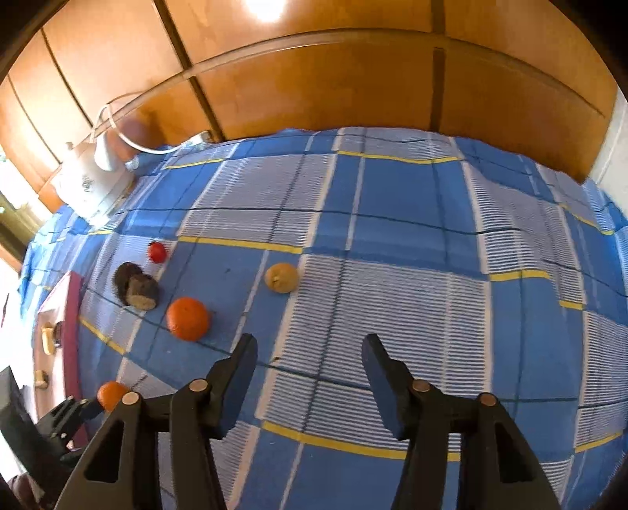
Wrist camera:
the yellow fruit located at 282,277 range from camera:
19.4 centimetres
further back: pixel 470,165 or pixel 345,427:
pixel 470,165
